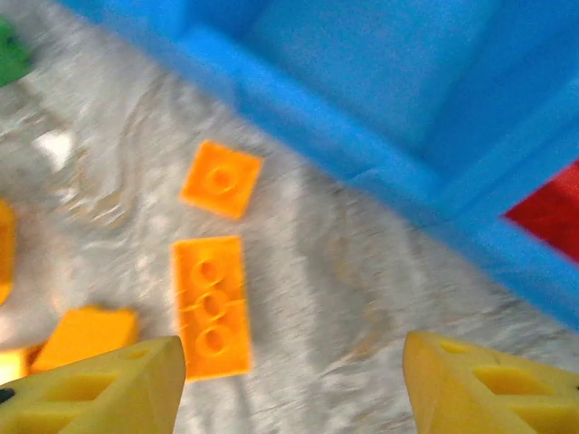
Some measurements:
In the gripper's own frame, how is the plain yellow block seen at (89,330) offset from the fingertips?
Left by 3.6 inches / down by 1.7 inches / forward by 2.1 inches

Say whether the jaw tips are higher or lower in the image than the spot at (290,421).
Higher

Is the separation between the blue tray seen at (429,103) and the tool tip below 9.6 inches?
Yes

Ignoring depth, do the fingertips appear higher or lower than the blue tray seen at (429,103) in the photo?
Lower

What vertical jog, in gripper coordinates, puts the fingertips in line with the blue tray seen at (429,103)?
Up by 1.7 inches

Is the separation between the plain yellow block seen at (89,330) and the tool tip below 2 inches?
No

